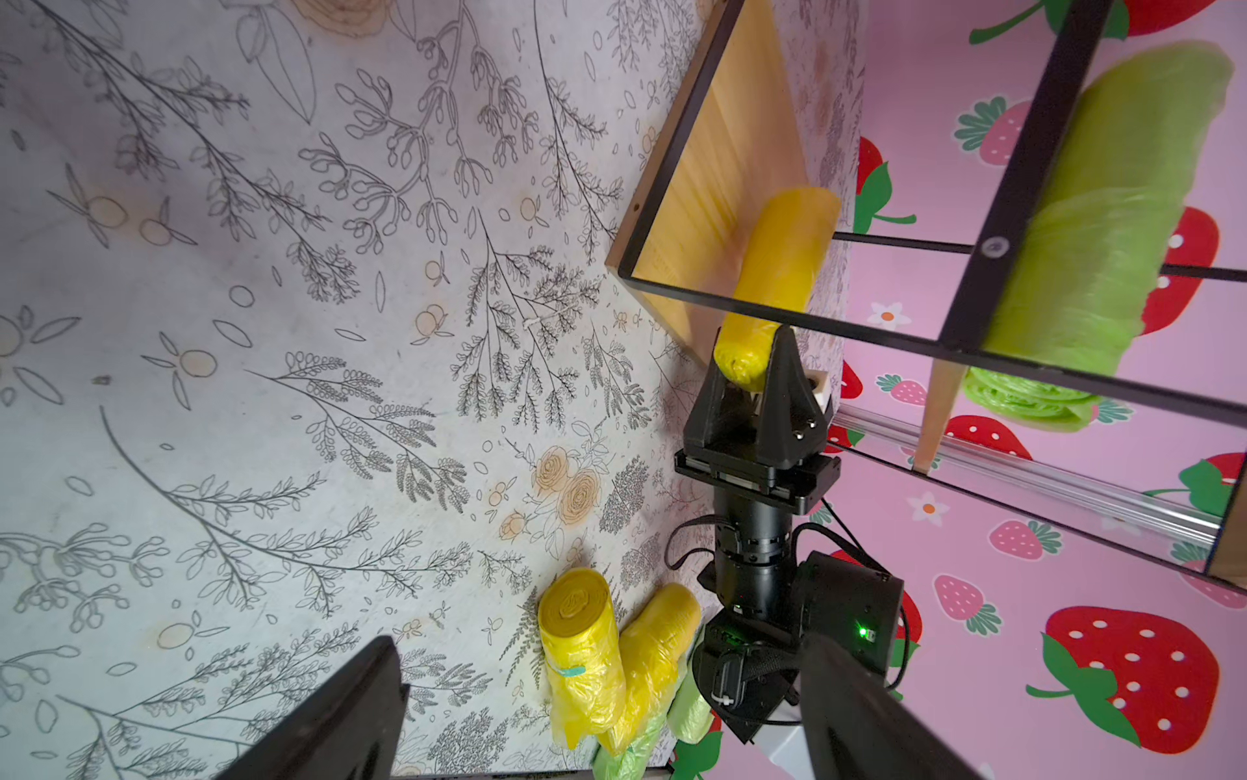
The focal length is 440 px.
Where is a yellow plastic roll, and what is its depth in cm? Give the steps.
Pixel: (573, 613)
Edge pixels: (571, 569), (592, 734)
Size in the image = √((592 - 571)² + (734 - 569)²) = 166 px
True size ≈ 11.5 cm
Depth = focal length × true size / size in the image = 440 × 11.5 / 166 = 30.5 cm
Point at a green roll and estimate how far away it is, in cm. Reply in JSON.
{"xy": [1106, 218], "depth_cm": 17.8}
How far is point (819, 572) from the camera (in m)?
0.31
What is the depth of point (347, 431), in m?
0.17
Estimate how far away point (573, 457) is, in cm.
27.7
